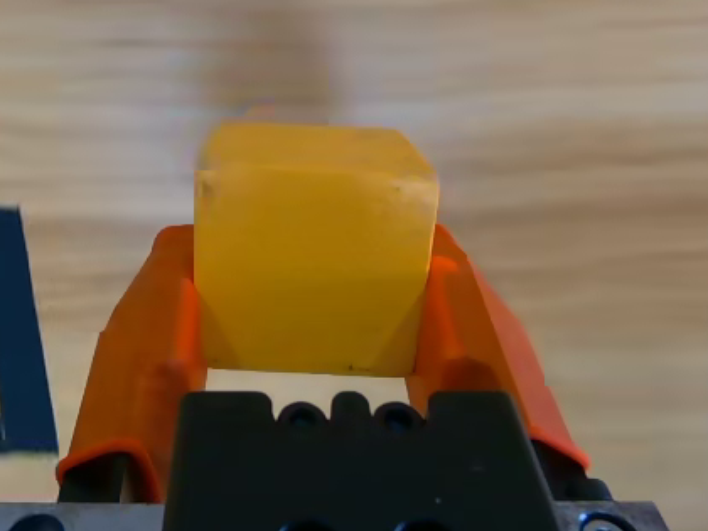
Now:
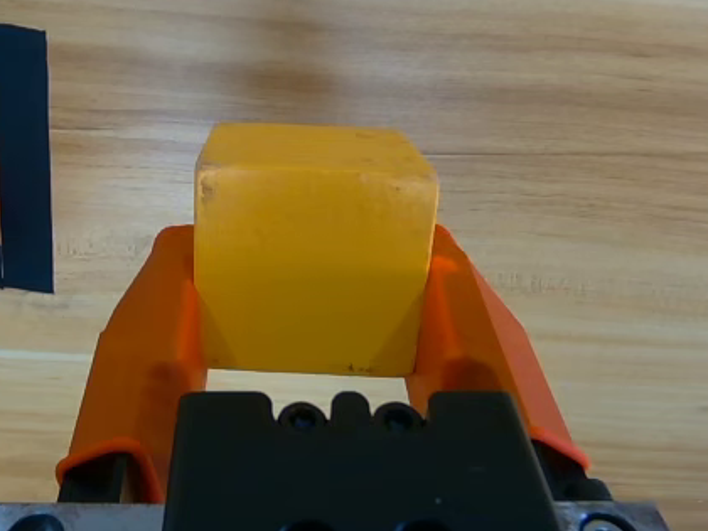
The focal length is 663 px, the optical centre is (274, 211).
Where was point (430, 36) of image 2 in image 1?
hidden
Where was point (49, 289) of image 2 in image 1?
[53, 449]
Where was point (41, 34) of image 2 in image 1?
[14, 211]
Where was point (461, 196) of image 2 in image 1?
hidden
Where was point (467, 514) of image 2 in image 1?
on the gripper
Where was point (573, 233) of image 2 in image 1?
[586, 341]
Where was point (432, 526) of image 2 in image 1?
on the gripper
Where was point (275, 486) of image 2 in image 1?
on the gripper
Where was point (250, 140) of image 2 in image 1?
moved
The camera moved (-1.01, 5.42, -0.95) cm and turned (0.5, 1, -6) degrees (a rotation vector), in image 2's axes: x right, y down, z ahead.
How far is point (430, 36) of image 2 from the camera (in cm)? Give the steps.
Same point in image 1: hidden, so can't triangulate
Depth by eye ≈ 23.2 cm
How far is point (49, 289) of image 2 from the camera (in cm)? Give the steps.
Same point in image 1: (53, 449)
Lens distortion: small
Corrected for the turn = (53, 449) rotated by (-0.5, -1, 6) degrees = (15, 432)
Parallax in y = 432 - 289 = 143 px
Pixels from centre = 432 - 211 = 221 px
Depth = (focal length · move down - pixels from centre · move ahead) / parallax = (663 · 5.42 - 221 · (-0.95)) / 143 = (3593.46 - (-209.95)) / 143 = 3803.41 / 143 = 26.6 cm
